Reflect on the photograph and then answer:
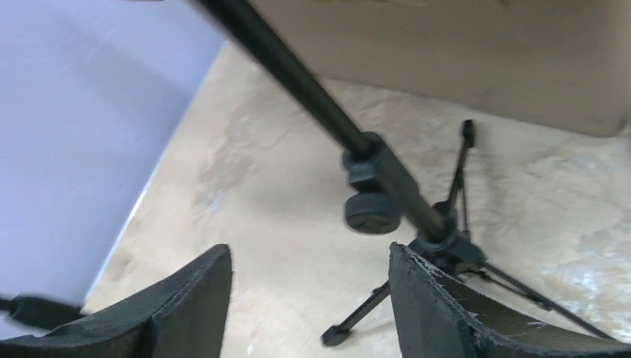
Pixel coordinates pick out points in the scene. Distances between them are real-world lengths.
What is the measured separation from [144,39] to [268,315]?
457 millimetres

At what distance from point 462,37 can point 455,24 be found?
0.011 metres

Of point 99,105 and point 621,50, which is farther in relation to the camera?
point 99,105

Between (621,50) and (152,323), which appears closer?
(152,323)

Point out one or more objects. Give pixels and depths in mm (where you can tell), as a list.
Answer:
- tan case (491,56): 247 mm
- tripod stand (429,232)

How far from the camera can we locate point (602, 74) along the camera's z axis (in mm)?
210

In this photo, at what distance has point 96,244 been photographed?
1.896ft

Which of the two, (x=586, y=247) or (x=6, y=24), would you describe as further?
(x=6, y=24)

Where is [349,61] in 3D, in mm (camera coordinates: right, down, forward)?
(30, -104, 373)

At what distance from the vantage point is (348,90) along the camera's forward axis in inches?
16.61

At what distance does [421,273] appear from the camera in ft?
0.358

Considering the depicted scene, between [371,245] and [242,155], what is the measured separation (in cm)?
21.0

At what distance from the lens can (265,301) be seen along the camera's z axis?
0.354 meters

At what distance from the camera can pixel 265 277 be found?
14.43 inches

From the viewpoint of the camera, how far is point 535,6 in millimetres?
193

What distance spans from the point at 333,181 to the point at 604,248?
0.209 meters

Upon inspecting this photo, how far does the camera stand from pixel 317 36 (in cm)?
35.9

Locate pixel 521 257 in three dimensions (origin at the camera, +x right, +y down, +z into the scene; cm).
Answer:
(13.1, 5.0, 25.9)
